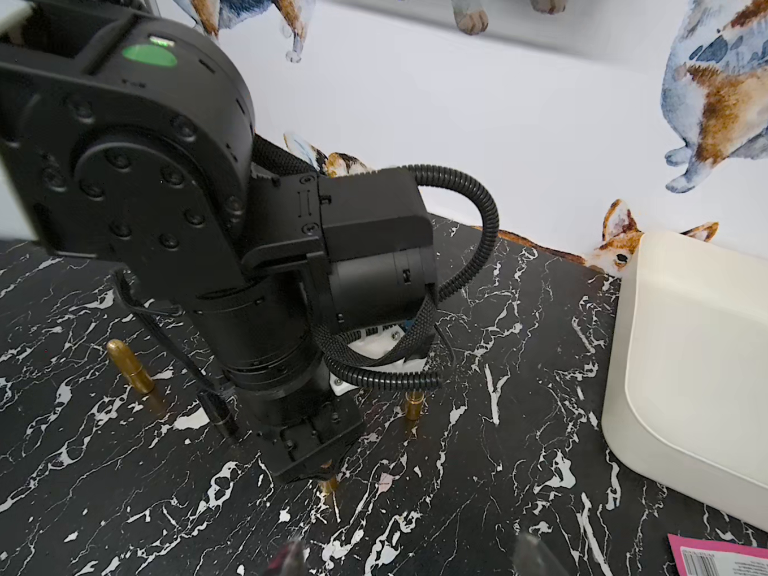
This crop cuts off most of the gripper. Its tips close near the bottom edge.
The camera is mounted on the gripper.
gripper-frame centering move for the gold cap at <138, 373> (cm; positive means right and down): [-29.8, 12.2]
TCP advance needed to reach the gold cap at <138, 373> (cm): 28.4
